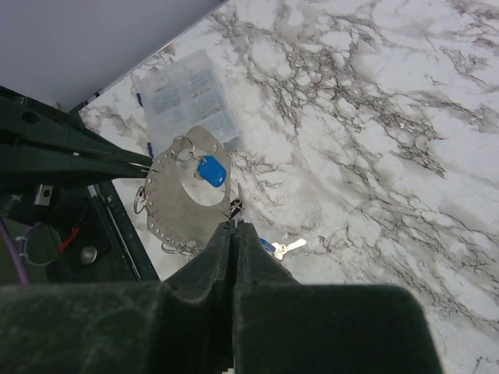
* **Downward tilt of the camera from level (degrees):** 61
